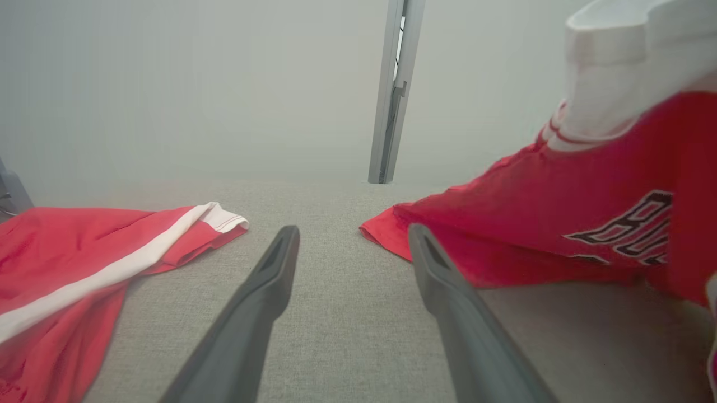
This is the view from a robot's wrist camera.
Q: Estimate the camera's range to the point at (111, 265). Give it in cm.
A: about 22.0 centimetres
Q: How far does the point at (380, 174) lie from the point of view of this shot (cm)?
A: about 77.2 centimetres
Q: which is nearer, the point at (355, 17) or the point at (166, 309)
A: the point at (166, 309)
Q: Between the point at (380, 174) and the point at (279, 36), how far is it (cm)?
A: about 40.3 centimetres
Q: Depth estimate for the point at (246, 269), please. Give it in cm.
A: about 25.3 centimetres
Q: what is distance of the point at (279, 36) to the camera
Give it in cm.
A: about 57.4 centimetres
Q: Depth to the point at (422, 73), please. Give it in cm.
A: about 63.9 centimetres
